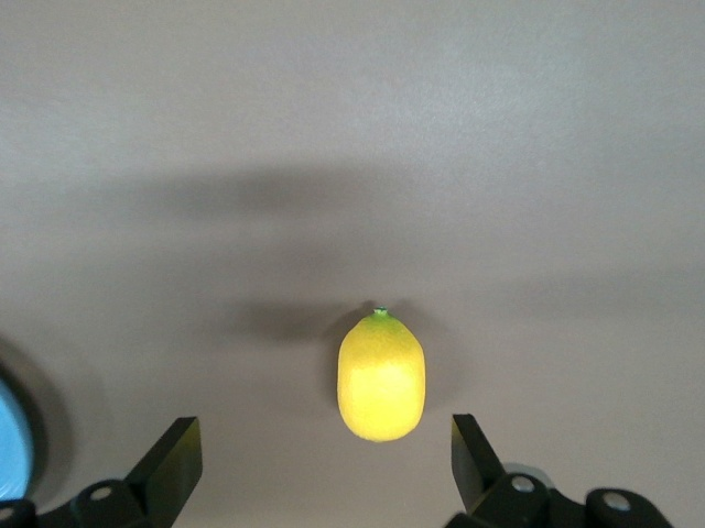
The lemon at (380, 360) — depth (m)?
0.257 m
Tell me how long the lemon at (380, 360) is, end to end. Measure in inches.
3.4 in
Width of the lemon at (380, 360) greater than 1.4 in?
yep
